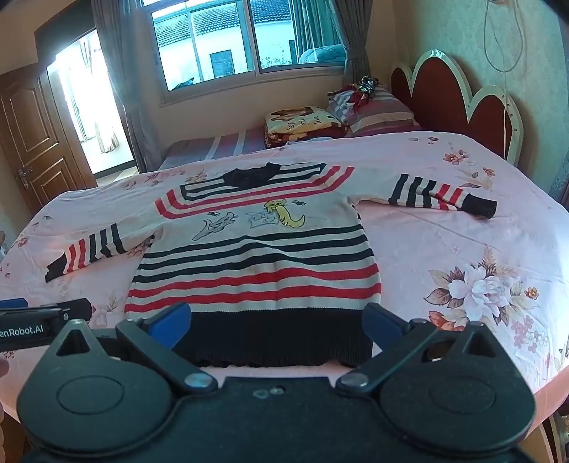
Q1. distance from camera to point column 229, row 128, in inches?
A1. Depth: 79.7 in.

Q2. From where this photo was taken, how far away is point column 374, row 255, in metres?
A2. 0.401 m from the camera.

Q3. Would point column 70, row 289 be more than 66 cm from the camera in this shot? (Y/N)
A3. N.

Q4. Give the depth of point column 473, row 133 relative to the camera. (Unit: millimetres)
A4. That's 1073 mm.

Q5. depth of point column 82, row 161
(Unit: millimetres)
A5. The camera is 2096 mm from point column 82, row 161.

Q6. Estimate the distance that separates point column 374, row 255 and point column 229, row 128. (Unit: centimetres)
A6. That's roughly 197.4 cm.

